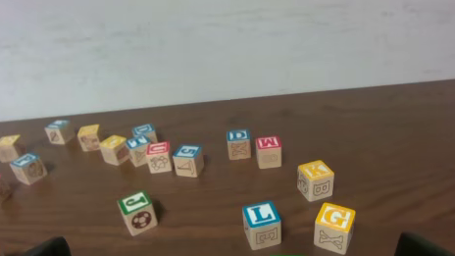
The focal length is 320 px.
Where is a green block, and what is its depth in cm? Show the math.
Pixel: (135, 201)
Edges: (120, 208), (147, 196)
Apparent size = √((147 - 120)² + (208 - 196)²) = 30 px
True size ≈ 3.0 cm
Depth = focal length × true size / apparent size = 320 × 3.0 / 30 = 32.0 cm
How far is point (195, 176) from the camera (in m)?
0.414
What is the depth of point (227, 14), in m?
0.547
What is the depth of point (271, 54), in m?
0.583
